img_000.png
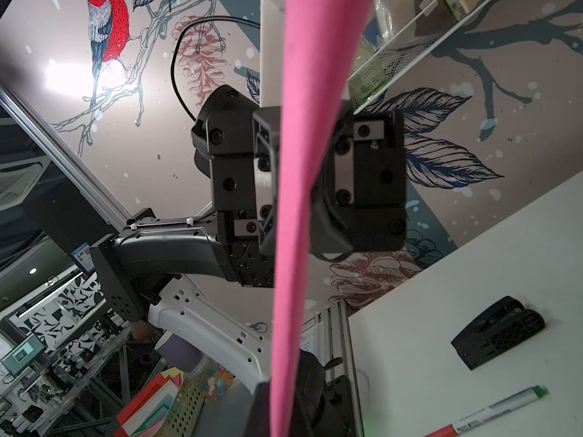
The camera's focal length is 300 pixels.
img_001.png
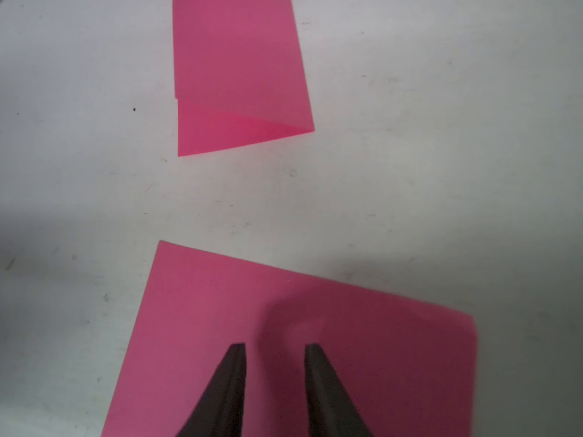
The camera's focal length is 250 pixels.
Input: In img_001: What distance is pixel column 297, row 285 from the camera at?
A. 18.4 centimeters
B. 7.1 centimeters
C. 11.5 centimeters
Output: C.
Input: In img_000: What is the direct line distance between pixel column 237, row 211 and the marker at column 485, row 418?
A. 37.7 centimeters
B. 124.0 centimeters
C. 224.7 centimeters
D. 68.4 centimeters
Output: A.
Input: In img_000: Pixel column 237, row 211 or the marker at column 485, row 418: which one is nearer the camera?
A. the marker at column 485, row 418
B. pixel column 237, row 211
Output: B.
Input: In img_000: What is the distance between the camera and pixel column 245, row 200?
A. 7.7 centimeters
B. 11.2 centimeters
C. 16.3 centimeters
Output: C.
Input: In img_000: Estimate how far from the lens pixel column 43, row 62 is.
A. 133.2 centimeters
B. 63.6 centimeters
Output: B.
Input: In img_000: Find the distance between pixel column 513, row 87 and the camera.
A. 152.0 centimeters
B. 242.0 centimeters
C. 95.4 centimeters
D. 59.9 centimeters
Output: D.
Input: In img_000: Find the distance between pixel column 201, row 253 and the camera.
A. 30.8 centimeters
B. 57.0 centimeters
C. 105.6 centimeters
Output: A.
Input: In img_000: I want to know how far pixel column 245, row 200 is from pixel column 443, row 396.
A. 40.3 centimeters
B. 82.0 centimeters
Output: A.
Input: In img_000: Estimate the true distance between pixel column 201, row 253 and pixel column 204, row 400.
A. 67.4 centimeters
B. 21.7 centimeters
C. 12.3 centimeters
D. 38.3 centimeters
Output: A.
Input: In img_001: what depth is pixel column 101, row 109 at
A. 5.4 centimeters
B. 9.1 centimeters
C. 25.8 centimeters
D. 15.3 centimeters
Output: D.
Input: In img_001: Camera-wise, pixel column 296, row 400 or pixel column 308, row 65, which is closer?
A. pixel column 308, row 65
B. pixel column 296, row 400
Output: B.
